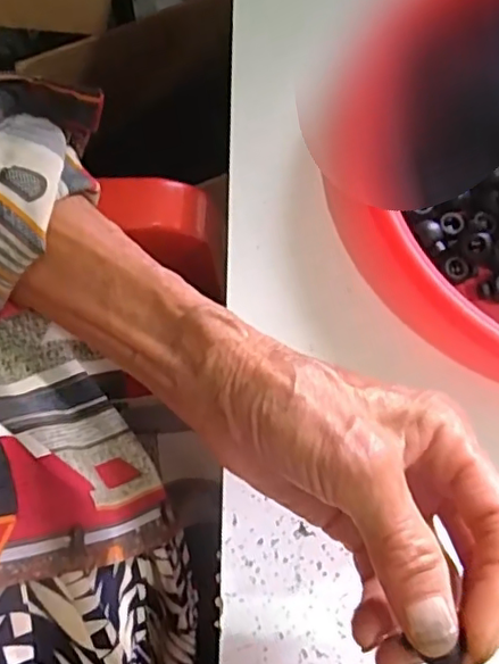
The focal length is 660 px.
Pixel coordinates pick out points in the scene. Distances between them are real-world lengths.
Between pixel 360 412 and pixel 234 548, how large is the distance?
119 mm

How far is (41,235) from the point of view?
26.7 cm

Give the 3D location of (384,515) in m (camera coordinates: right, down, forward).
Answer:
(0.042, 0.057, 0.213)

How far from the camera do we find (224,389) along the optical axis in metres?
0.243

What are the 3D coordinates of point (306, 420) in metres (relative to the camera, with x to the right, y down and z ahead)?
(0.019, 0.029, 0.224)

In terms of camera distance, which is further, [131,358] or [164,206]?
[164,206]

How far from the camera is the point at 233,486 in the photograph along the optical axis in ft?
1.032

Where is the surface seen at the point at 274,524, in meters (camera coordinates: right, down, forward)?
(0.011, 0.089, 0.314)

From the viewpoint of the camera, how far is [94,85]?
759 millimetres

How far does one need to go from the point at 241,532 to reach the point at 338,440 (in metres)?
0.115

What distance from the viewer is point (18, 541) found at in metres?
0.269

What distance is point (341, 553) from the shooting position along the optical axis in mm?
313

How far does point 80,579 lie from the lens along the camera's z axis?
29.4 cm

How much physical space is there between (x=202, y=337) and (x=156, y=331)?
0.021m

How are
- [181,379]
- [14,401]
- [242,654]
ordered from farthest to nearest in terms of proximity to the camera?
[14,401]
[242,654]
[181,379]

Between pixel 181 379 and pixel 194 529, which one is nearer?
pixel 181 379

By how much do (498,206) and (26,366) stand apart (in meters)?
0.262

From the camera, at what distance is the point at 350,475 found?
0.214 m

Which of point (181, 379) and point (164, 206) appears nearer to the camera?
point (181, 379)

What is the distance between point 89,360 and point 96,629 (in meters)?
0.146

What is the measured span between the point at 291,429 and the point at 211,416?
39mm

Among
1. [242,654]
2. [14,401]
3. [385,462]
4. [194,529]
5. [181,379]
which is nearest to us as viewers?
[385,462]

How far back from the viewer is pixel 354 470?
0.214 meters
